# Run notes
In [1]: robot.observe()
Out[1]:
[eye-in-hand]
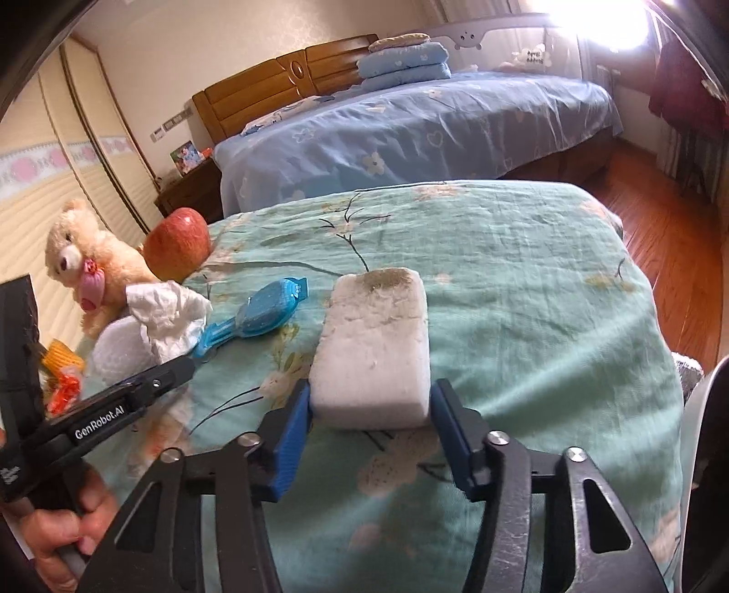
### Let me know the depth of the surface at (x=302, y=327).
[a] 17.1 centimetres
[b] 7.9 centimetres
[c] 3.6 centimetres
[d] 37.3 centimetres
a

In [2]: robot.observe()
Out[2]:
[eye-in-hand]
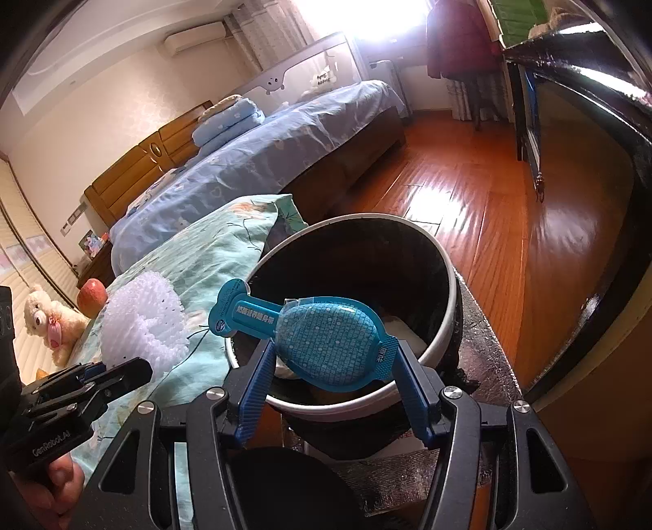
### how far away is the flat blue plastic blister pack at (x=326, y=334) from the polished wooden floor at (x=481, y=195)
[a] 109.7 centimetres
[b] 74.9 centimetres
a

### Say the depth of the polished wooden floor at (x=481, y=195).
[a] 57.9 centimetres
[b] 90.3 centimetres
b

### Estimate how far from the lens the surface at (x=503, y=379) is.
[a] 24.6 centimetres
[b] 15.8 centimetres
a

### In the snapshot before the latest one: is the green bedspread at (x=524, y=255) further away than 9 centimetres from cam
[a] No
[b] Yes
b

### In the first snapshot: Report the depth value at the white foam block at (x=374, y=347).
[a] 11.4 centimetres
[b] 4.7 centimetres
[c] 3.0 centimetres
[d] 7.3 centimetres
a

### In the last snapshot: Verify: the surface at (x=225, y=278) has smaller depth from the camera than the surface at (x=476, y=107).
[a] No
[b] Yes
b

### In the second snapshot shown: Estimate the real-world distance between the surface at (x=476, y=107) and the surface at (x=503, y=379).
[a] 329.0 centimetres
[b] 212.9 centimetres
b

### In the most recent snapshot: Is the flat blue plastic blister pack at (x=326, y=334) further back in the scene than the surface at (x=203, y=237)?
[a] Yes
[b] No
b

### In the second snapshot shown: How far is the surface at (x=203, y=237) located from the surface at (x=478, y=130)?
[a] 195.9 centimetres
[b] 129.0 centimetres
a

